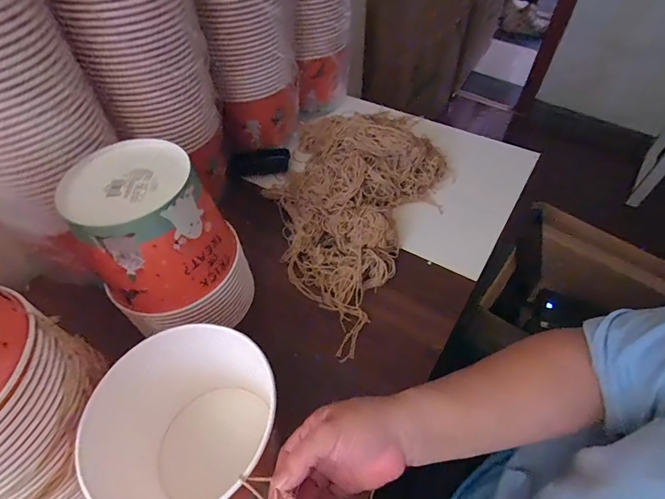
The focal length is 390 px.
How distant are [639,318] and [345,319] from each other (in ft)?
1.05

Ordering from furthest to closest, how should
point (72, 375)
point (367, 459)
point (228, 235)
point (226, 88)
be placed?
point (226, 88)
point (228, 235)
point (72, 375)
point (367, 459)

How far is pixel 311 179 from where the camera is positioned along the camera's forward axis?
2.132ft

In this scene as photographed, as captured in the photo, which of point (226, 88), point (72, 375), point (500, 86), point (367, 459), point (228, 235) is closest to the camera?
point (367, 459)

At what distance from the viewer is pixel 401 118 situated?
83.8 centimetres

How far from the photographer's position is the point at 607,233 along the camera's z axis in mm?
842

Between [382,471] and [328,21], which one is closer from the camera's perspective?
[382,471]

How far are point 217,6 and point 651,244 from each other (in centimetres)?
94.5

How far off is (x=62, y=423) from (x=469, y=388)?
0.35 m

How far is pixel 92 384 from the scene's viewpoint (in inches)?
14.45

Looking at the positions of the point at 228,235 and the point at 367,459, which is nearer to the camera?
the point at 367,459

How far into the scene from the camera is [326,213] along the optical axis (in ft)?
2.00

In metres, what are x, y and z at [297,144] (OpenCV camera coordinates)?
(-0.066, -0.199, 0.742)

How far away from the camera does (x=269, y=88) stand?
0.66m

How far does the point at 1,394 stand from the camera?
281mm

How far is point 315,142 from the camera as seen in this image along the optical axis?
73.7 cm

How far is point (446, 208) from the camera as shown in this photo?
68.4 centimetres

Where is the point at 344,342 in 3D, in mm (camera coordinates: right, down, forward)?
(15, 122, 505)

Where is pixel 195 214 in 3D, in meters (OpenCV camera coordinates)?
(-0.141, -0.036, 0.404)

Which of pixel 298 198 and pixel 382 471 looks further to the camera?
pixel 298 198

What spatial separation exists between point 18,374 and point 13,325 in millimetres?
37

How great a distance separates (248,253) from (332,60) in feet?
1.37

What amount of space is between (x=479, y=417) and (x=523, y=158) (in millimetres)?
686
